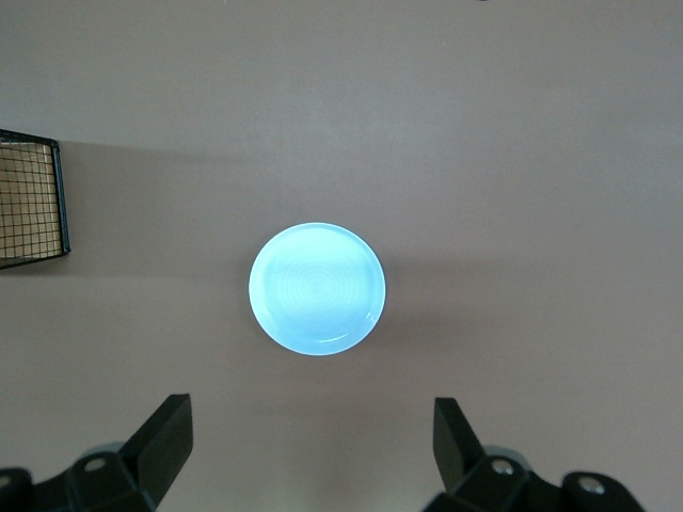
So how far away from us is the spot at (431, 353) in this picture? 59.0cm
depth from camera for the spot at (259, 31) 52.6cm
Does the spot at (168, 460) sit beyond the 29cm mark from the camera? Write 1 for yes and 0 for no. 0
